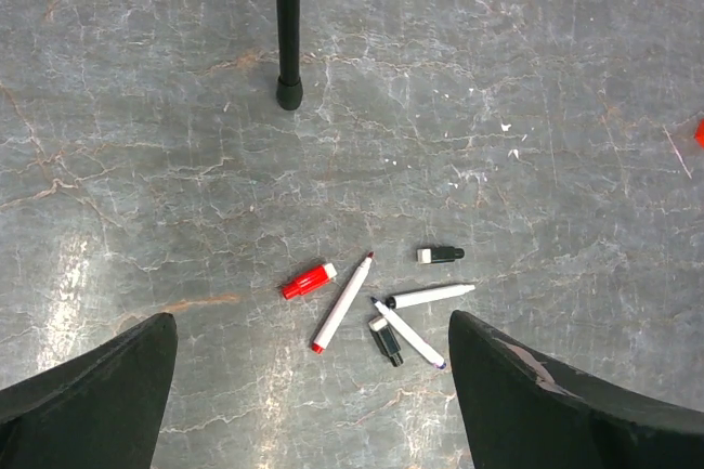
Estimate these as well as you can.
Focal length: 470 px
**Question:** Is the white pen located at (x=400, y=325) still farther away than 20 centimetres along the line the tool tip is pointing? Write 1 for yes and 0 for no.
**Answer:** 0

**Question:** Looking at this frame, how far are the fingertips from the red cap located at (x=311, y=281)? Use a full sentence.
**Answer:** From the fingertips, the distance to the red cap located at (x=311, y=281) comes to 18.6 centimetres.

**Question:** Find the left/right offset of the white pen located at (x=400, y=325) relative to the tips of the gripper. Use a full sentence.
**Answer:** The side-to-side move that centers the gripper on the white pen located at (x=400, y=325) is 6.8 centimetres right.

